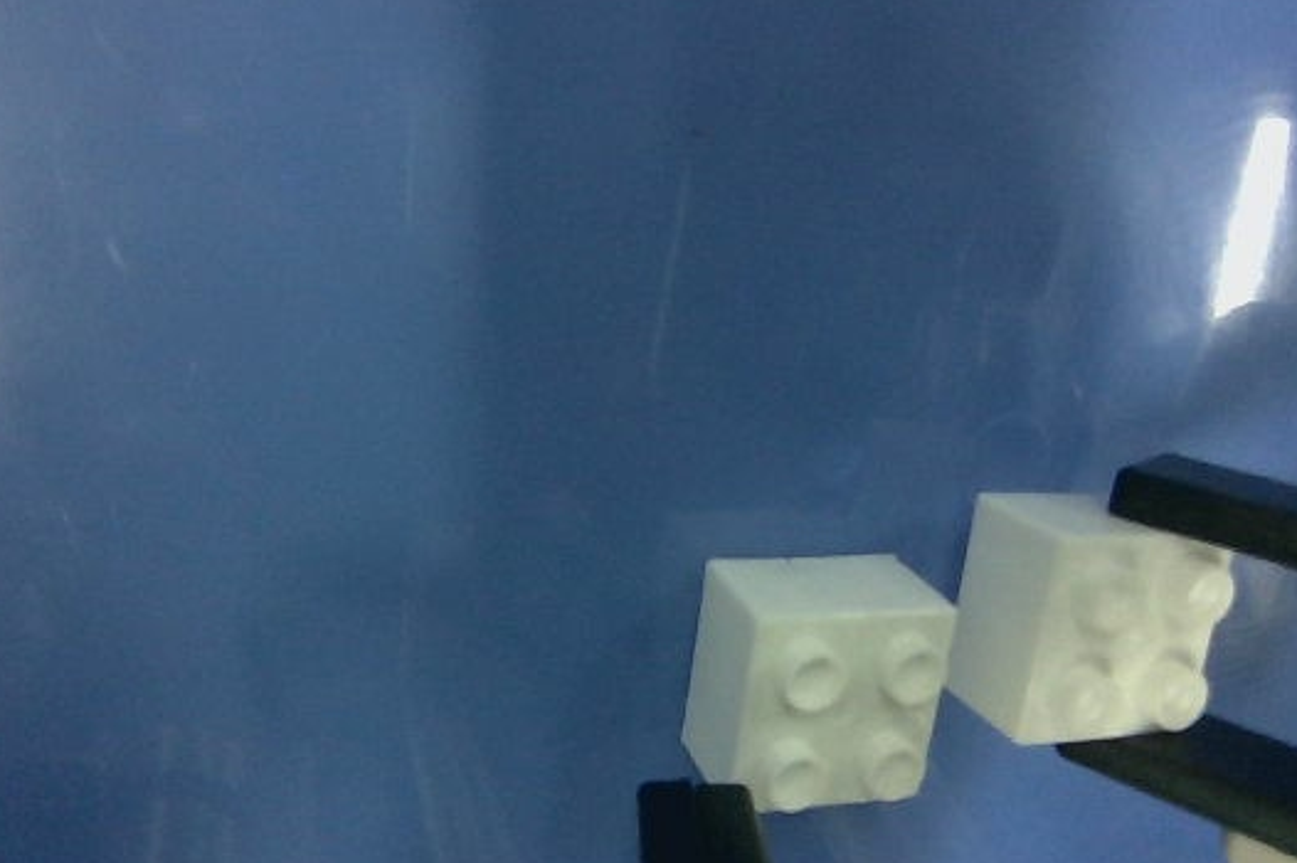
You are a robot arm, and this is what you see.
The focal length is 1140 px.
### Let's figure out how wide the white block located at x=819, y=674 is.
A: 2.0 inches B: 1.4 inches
B

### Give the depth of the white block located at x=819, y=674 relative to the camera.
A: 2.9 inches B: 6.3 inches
B

